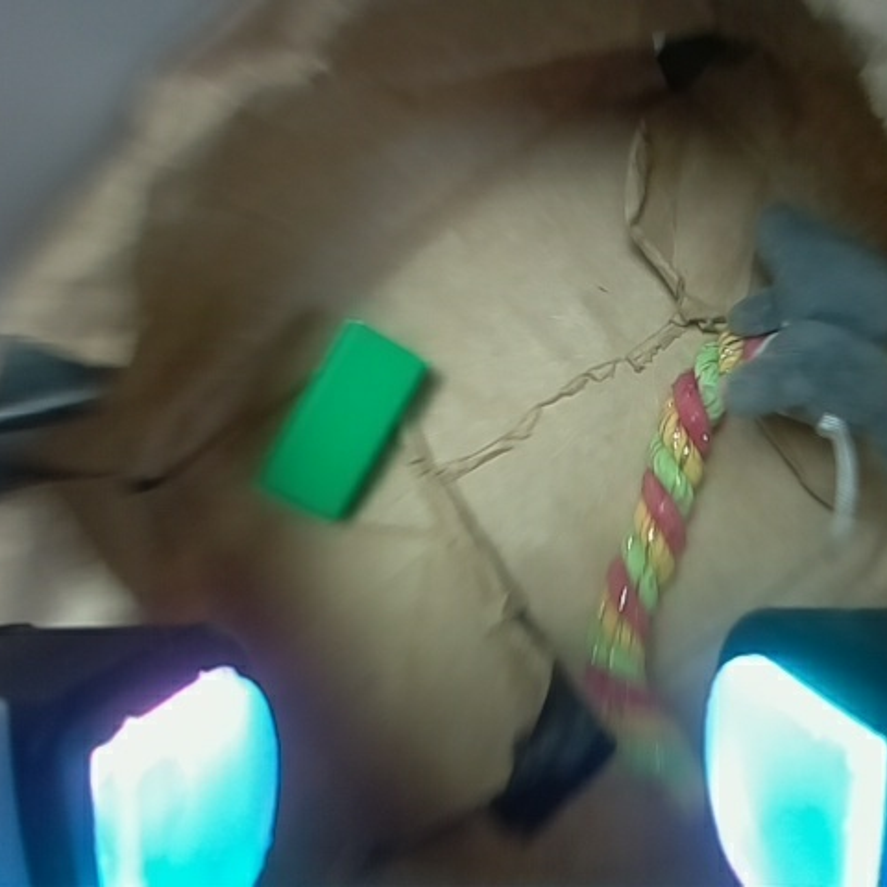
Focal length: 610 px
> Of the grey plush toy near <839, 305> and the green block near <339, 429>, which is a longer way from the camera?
green block
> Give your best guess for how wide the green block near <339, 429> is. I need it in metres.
0.030
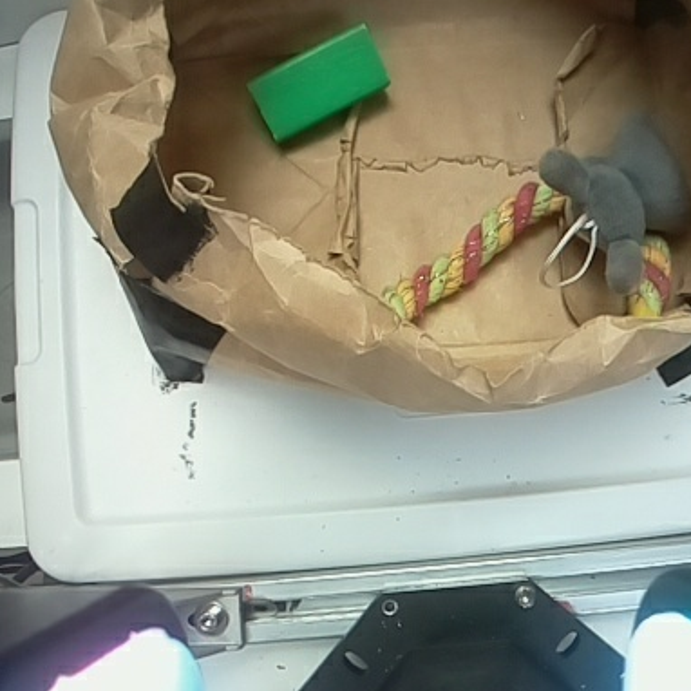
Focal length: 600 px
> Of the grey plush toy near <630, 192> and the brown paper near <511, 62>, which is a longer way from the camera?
brown paper
